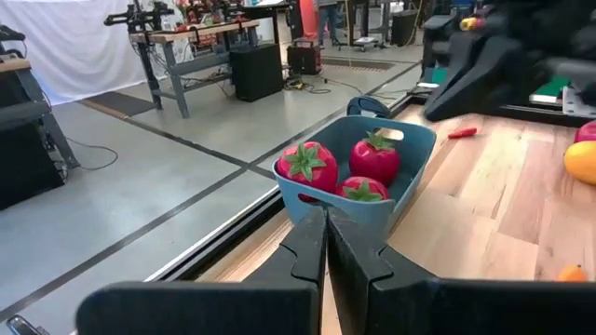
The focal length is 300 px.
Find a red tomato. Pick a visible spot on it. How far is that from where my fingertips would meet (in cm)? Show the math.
Where the fingertips would meet: at (327, 222), depth: about 11.0 cm
Red tomato: at (375, 161), depth: about 39.2 cm
Ahead = object depth - fingertip depth = 39.2 - 11.0 = 28.2 cm
Right of the fingertips: about 8.8 cm
Down from the fingertips: about -3.0 cm
Distance = sqrt(ahead^2 + right^2 + down^2) = sqrt(28.2^2 + 8.8^2 + (-3.0)^2) = 29.7 cm
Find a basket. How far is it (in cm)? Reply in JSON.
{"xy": [340, 135], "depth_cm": 45.3}
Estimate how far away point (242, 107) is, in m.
3.665
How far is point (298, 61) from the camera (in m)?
4.713
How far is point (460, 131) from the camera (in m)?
0.552
